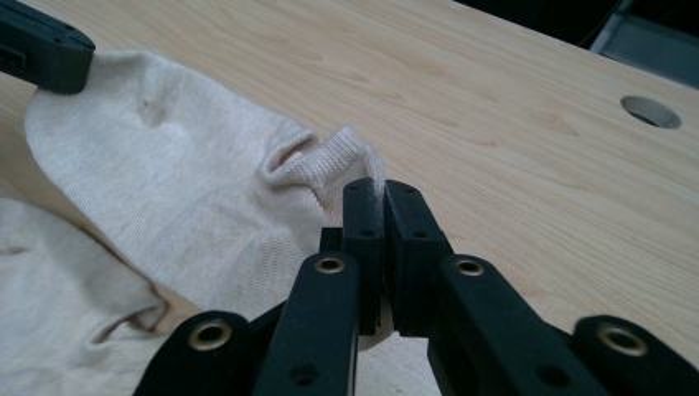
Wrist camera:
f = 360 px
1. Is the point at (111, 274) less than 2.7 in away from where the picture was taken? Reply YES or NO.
NO.
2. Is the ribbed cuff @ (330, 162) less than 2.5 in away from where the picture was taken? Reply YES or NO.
NO.
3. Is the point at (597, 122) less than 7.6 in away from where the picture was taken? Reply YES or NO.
NO.
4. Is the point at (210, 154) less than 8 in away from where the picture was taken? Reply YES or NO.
YES.
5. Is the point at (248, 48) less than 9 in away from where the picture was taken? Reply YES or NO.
NO.
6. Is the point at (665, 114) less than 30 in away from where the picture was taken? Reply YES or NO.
YES.
